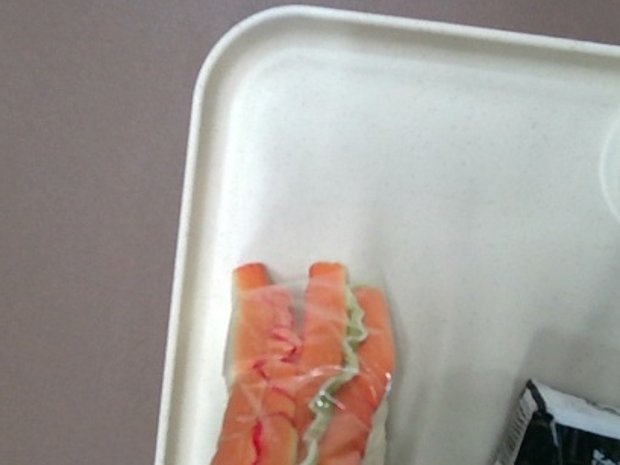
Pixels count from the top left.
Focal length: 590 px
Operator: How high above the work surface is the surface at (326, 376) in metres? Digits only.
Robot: 0.061
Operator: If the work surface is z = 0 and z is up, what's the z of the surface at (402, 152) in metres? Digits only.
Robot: 0.000
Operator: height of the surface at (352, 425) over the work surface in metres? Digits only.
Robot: 0.071
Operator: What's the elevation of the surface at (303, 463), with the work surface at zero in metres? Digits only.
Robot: 0.086
